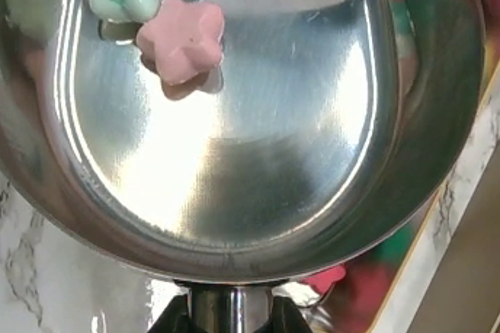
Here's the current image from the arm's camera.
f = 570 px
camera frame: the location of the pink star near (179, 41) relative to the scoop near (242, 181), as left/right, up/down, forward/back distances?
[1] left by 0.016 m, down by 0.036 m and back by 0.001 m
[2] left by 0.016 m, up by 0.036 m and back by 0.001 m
2
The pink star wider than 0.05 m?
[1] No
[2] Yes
1
